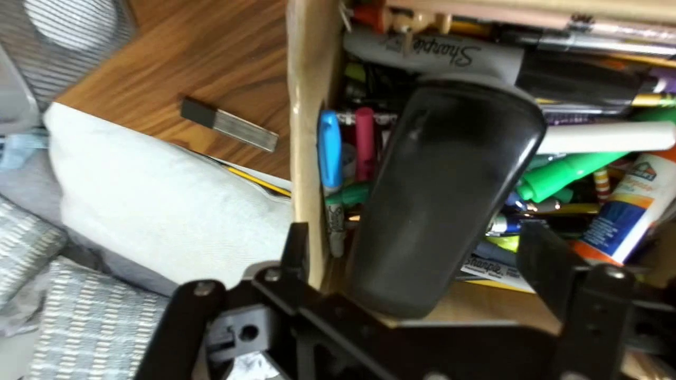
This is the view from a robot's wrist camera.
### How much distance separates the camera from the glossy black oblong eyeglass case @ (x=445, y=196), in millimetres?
It's 176mm away.

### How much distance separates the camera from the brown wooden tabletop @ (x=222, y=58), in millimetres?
It's 254mm away.

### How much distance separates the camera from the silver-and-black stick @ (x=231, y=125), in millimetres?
It's 278mm away.

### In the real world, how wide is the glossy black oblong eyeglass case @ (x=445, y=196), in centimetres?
About 5.5cm across.

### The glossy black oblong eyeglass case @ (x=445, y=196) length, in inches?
Best guess, 5.2in.

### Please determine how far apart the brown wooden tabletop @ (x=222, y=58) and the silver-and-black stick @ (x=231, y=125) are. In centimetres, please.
About 4.6cm.

